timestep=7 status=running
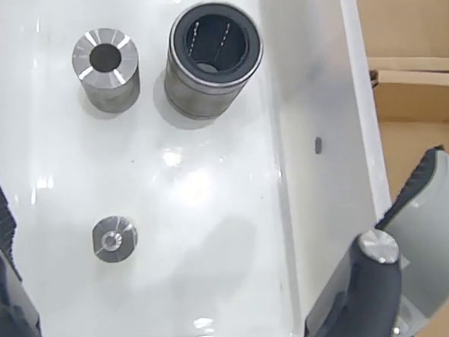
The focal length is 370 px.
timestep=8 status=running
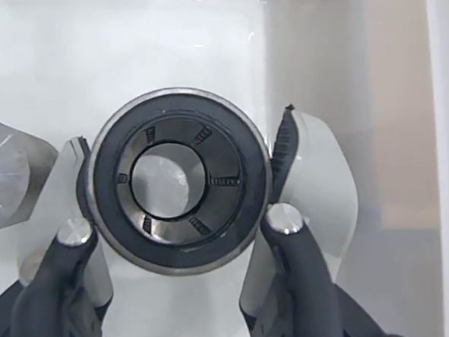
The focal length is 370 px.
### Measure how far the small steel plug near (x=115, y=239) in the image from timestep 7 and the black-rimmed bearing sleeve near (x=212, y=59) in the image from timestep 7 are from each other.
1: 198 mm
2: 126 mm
2: 126 mm

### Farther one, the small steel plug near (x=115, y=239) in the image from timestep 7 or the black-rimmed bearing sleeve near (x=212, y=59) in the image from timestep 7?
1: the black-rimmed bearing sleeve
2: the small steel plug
1: the black-rimmed bearing sleeve

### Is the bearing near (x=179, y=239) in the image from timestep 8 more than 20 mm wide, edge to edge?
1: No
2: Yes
2: Yes

